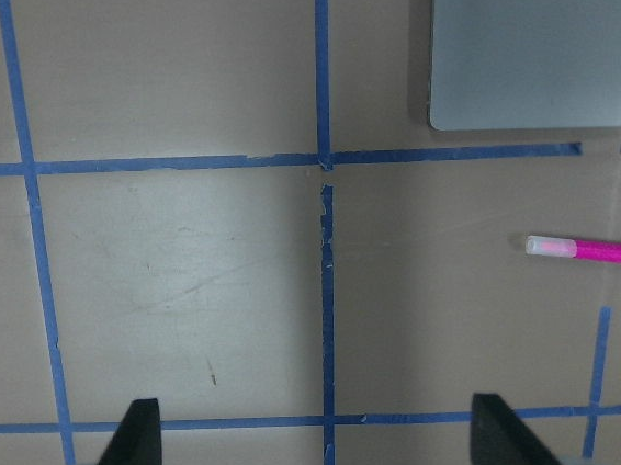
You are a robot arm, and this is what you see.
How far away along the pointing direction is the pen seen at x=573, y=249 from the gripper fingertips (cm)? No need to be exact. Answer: 26 cm
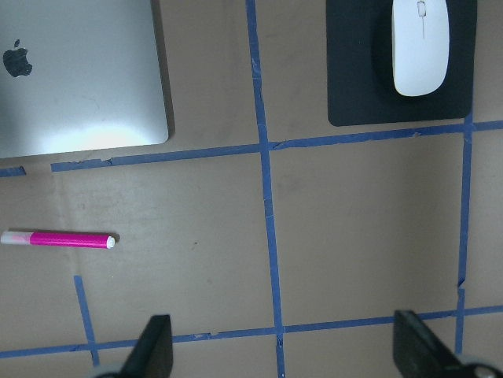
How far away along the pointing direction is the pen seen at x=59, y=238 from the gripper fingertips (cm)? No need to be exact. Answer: 27 cm
